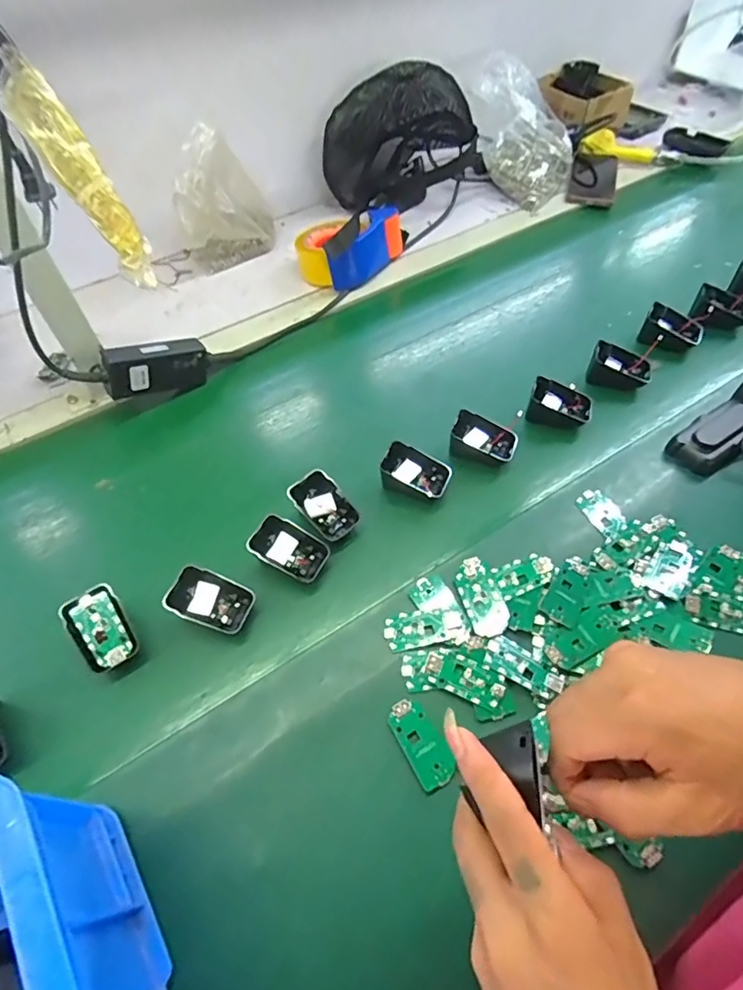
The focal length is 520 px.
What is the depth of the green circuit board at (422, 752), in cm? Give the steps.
Edge pixels: (399, 701), (445, 786)
Physical size ≈ 7.4 cm
Apparent size = √((445 − 399)² + (786 − 701)²) = 97 px
Distance from the camera = focal length × physical size / apparent size = 520 × 7.4 / 97 = 39.7 cm
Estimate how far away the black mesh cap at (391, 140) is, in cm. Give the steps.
Edge pixels: (323, 136), (477, 136)
Physical size ≈ 25.4 cm
Apparent size = 477 − 323 = 154 px
Distance from the camera = focal length × physical size / apparent size = 520 × 25.4 / 154 = 85.8 cm
